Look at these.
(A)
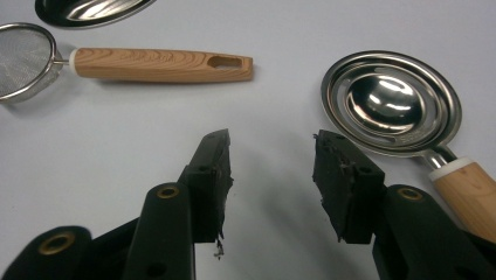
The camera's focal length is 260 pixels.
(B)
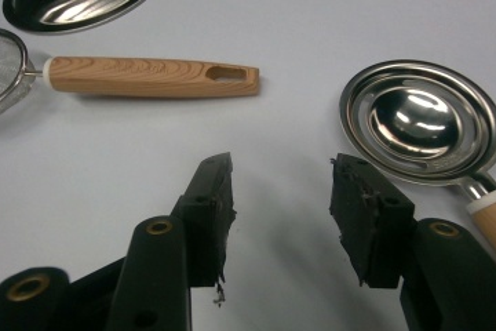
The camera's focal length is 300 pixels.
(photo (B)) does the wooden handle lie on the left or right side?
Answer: left
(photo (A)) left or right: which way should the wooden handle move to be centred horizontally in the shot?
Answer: right
